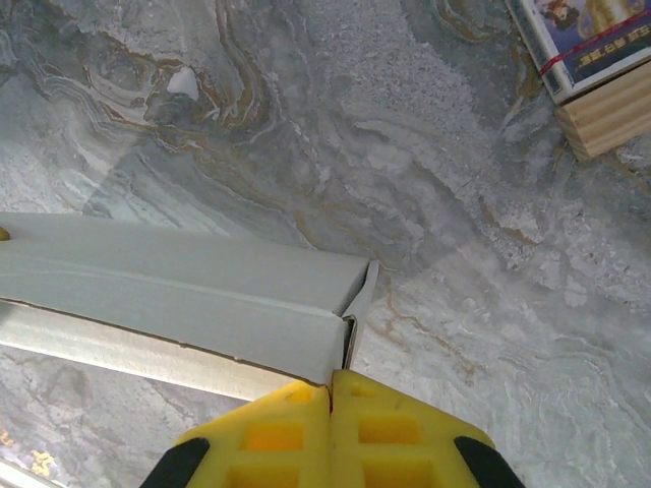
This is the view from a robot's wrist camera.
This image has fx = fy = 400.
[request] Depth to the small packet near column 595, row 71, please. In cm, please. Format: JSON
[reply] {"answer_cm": 18.7}
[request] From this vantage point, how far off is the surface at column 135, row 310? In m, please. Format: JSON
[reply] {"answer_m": 0.095}
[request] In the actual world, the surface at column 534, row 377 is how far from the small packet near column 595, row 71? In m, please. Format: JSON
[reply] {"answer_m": 0.160}
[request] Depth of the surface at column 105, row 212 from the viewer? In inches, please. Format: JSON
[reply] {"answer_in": 10.1}
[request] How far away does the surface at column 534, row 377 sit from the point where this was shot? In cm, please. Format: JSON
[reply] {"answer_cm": 21.8}
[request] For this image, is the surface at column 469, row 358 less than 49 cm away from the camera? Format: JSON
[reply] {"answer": true}
